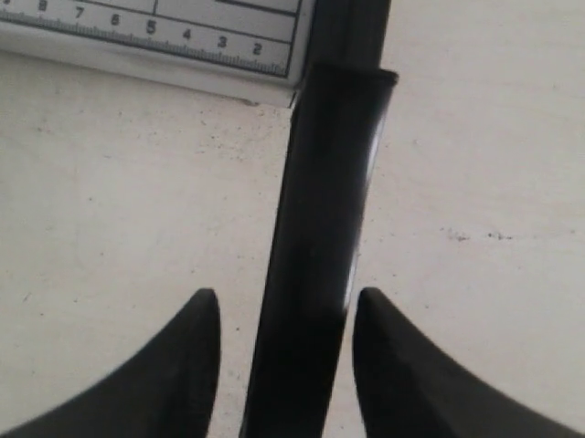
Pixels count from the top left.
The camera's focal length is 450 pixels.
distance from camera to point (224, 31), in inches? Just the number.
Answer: 5.2
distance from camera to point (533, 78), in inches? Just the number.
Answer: 6.8
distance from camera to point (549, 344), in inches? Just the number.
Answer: 6.9
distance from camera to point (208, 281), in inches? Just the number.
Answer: 6.6
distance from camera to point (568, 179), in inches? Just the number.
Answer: 6.8
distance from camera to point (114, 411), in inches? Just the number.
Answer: 2.5
